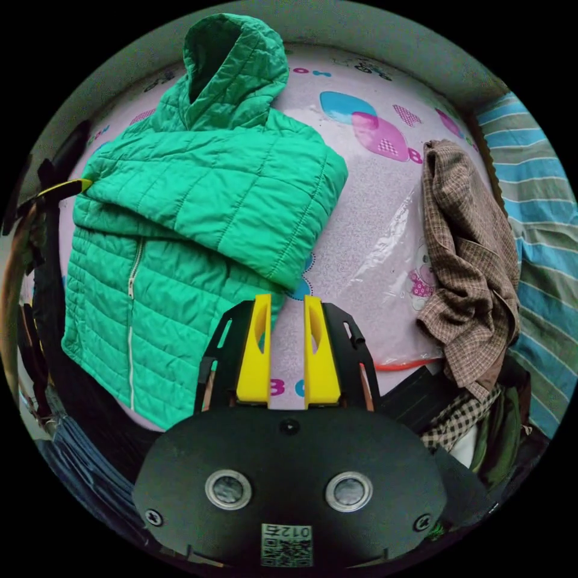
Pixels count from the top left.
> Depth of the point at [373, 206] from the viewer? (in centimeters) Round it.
20 centimeters.
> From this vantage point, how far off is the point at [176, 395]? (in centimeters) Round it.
18 centimeters.
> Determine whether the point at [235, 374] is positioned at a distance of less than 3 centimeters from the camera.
No.
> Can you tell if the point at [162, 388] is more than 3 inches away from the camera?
Yes.
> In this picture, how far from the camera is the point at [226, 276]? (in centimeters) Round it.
17 centimeters.
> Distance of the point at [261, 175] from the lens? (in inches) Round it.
5 inches.
